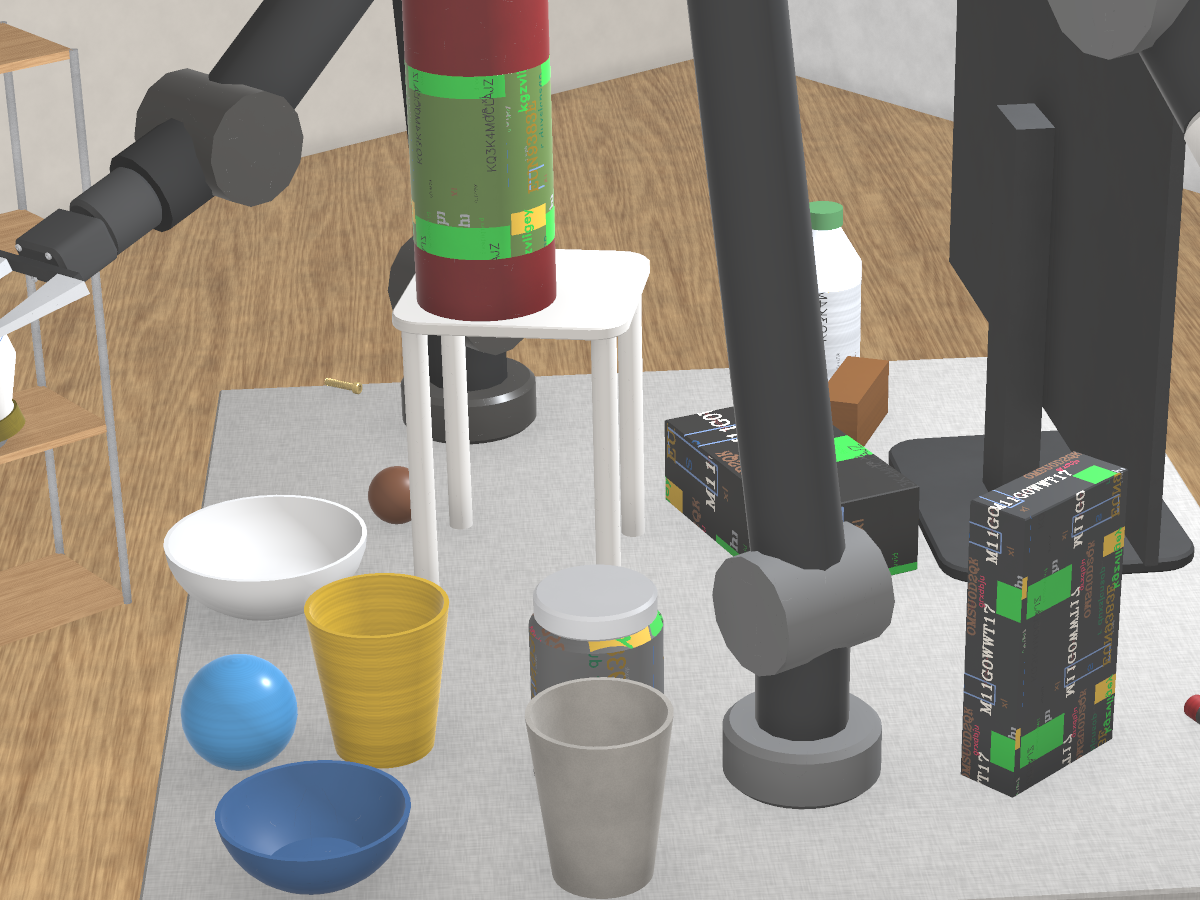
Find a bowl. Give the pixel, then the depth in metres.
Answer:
(264,553), 1.849 metres

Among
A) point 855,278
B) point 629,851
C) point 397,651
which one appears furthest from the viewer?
point 855,278

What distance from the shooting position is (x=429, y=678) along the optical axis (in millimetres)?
1596

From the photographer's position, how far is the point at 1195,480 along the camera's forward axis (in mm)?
3922

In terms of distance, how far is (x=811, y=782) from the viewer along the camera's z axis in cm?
154.8

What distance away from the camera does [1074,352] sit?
1.771 meters

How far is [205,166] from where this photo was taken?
5.903 feet

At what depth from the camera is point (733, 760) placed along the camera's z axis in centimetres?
156.9

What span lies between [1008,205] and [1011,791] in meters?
0.430

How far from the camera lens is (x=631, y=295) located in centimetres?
175.3

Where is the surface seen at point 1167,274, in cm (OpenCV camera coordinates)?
(31.8, -9.8, 156.7)

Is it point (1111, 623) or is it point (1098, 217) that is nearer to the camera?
point (1111, 623)

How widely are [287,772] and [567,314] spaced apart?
1.166 feet

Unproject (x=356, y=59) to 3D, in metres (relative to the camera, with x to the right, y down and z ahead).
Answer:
(-0.471, -0.755, 5.404)

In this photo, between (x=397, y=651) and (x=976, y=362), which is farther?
(x=976, y=362)

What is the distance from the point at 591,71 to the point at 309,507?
403.8 cm

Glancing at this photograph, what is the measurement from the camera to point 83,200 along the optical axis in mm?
1775

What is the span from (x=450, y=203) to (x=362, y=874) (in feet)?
1.423
